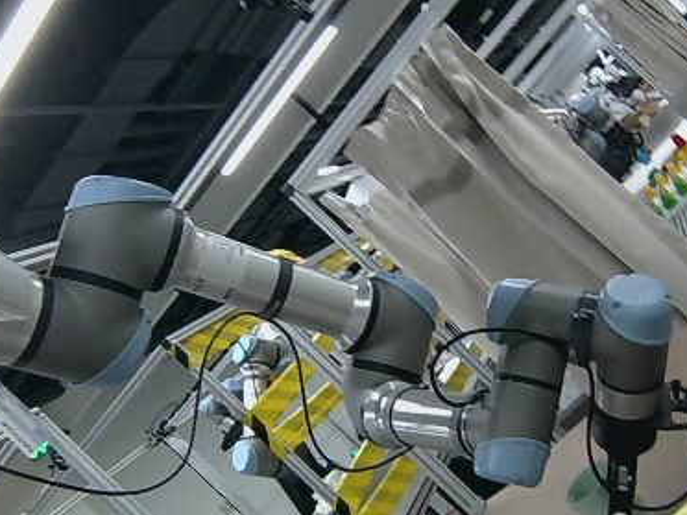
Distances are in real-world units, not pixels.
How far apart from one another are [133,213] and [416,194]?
1.318m

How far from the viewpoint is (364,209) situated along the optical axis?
2.654m

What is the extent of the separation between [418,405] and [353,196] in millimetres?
1737

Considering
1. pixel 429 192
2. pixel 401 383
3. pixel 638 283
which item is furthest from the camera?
pixel 429 192

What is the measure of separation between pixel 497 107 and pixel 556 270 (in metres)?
0.440

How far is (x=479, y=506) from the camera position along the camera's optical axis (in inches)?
69.44

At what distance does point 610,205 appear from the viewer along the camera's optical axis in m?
2.052

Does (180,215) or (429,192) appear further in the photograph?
(429,192)

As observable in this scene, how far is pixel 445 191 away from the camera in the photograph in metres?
2.283

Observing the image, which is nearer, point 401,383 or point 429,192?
point 401,383

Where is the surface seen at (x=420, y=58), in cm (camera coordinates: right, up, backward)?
(19.6, 50.5, -220.2)

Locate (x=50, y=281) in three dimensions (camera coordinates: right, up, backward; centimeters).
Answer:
(-34.6, -3.0, -105.1)

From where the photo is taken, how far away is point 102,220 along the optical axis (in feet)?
3.511

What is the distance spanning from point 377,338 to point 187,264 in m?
0.266

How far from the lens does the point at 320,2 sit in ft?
5.385

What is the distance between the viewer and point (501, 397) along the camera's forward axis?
91.6 centimetres

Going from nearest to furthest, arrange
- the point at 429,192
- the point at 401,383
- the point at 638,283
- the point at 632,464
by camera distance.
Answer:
the point at 638,283 → the point at 632,464 → the point at 401,383 → the point at 429,192

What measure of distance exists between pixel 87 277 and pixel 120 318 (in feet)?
0.202

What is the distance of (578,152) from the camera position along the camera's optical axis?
2129 mm

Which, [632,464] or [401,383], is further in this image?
[401,383]

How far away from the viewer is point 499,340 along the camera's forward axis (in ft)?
3.095

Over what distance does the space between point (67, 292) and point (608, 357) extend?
0.625 m

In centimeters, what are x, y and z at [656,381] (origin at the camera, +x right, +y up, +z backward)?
(33.0, -13.0, -87.1)
